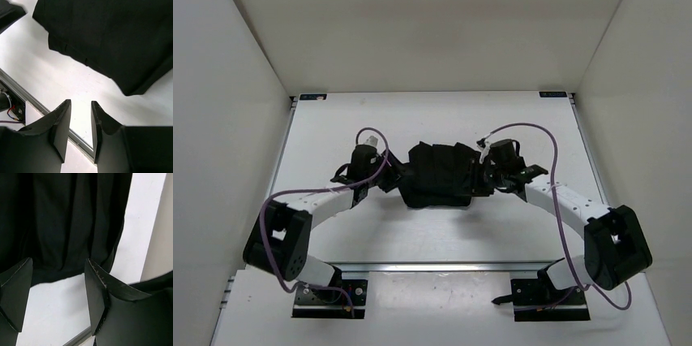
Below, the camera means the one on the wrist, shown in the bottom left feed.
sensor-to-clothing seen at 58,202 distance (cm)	20
